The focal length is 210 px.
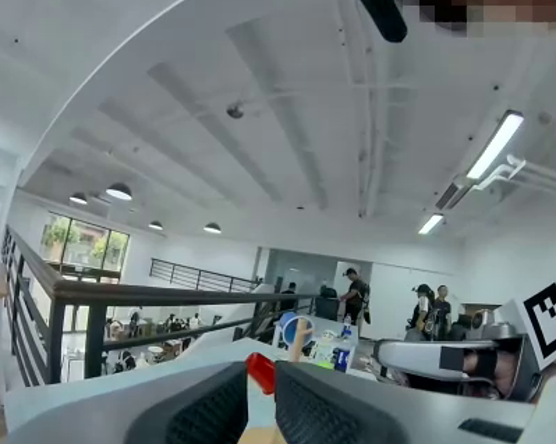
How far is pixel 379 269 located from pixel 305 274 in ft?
7.229

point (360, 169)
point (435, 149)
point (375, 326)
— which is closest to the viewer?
point (435, 149)

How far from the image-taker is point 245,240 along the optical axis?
23.238 ft

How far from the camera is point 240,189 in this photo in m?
6.563

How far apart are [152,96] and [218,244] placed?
505.1 cm

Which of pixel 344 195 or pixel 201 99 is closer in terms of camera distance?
pixel 201 99

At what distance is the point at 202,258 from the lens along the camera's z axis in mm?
7071

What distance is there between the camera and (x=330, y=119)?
3.357 meters

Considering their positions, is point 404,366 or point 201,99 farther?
point 201,99

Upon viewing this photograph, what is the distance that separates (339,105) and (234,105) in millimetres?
1590

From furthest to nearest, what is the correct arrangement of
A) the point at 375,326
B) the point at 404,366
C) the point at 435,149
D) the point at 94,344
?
the point at 375,326
the point at 435,149
the point at 94,344
the point at 404,366

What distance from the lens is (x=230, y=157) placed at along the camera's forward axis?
499.8 centimetres

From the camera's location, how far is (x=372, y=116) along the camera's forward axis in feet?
9.049

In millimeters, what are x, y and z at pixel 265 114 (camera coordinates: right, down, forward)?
(-199, -1916, 3644)

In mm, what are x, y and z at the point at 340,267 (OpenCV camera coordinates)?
(1914, 1355, 6187)

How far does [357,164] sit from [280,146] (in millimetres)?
1596

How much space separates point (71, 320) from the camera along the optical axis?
14.697ft

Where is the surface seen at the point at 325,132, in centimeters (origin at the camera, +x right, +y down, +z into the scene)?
(84.7, -160.1, 371.0)

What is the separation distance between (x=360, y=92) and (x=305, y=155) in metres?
2.068

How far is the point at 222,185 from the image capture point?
642.2 centimetres

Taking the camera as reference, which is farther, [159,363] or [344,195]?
[344,195]

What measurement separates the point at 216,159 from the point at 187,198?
102.95 inches

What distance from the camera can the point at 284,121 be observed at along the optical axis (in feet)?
11.634
